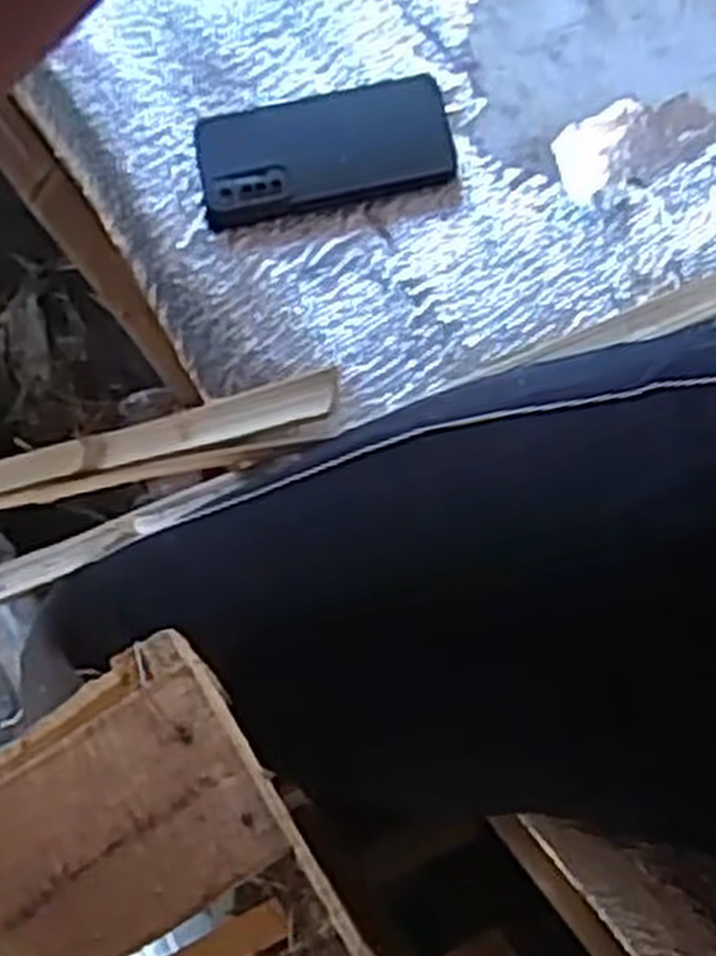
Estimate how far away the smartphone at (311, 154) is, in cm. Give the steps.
Opposite edges: (199, 178), (450, 128)
True span across the line of sight: about 15.9 cm
Span in pixels = sqrt((450 - 199)^2 + (178 - 128)^2) = 256 px
Focal length: about 1120 px
Distance = focal length * true span / span in pixels = 1120 * 15.9 / 256 = 69.6 cm
